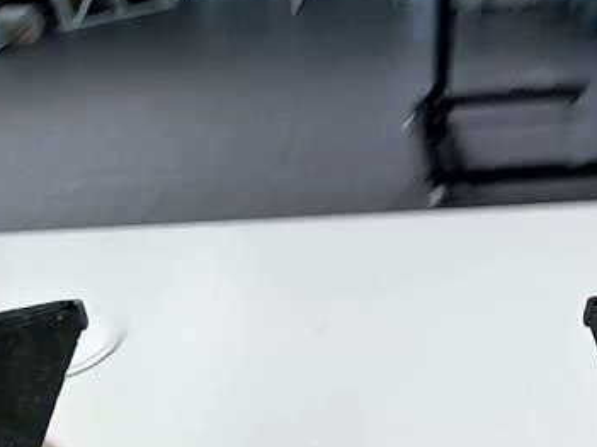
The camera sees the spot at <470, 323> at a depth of 278 millimetres.
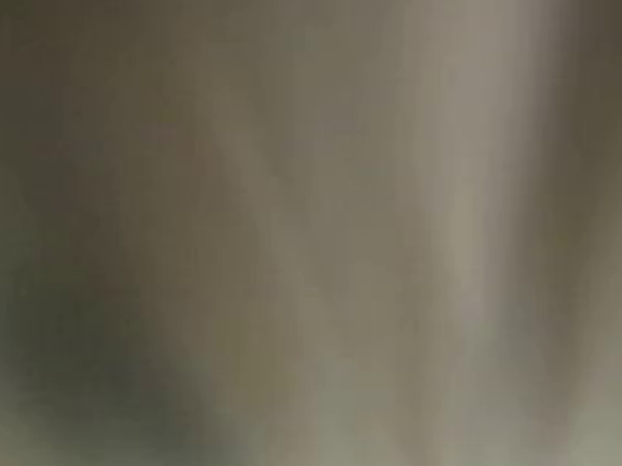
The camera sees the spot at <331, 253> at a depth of 51 millimetres.
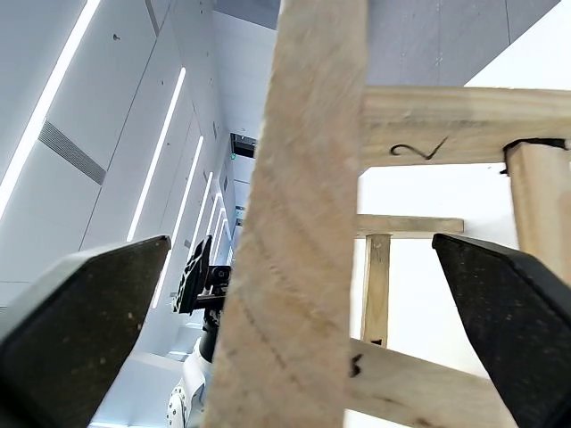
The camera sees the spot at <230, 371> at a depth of 62 millimetres.
